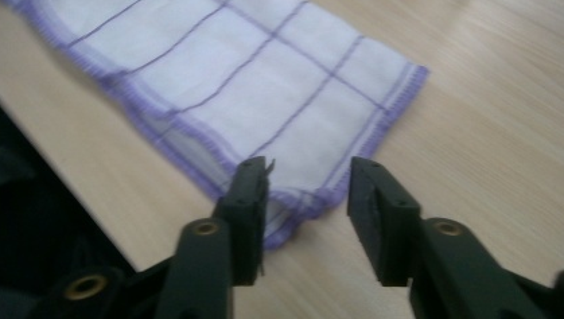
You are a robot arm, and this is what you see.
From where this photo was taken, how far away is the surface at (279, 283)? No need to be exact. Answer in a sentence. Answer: Looking through the camera, the surface at (279, 283) is about 13 centimetres away.
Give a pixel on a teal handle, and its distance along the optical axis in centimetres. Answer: I can't find the teal handle in this picture.
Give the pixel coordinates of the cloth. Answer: (253, 80)
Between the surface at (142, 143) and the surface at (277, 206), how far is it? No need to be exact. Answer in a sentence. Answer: The straight-line distance between the surface at (277, 206) and the surface at (142, 143) is 8 centimetres.
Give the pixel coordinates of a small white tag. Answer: I don't see any small white tag in this image.
